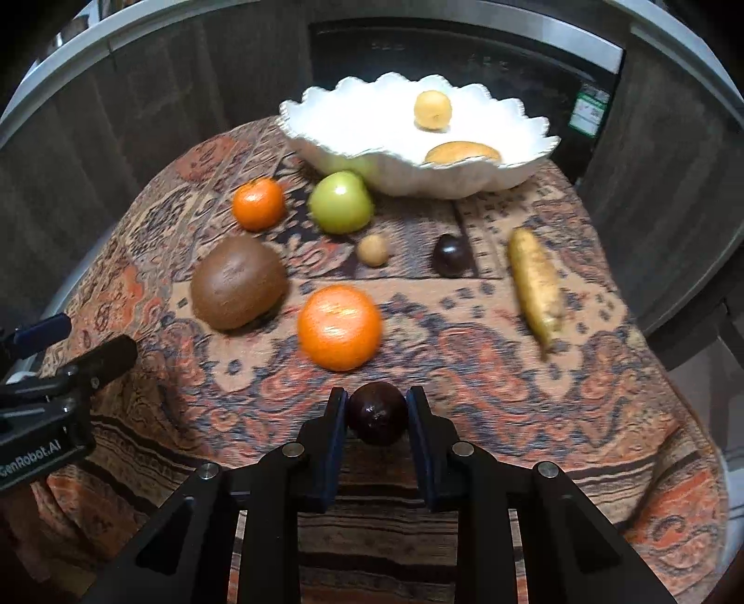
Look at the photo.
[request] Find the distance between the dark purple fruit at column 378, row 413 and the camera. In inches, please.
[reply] 4.1 in
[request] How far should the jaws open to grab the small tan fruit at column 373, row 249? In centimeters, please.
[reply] 2.2 cm
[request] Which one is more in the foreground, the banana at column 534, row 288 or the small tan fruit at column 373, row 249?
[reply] The banana
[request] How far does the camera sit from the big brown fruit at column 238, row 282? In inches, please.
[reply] 5.8 in
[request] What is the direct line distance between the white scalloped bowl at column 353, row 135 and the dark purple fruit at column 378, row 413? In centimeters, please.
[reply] 31.5 cm
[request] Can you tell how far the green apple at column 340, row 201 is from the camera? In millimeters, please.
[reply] 187 mm
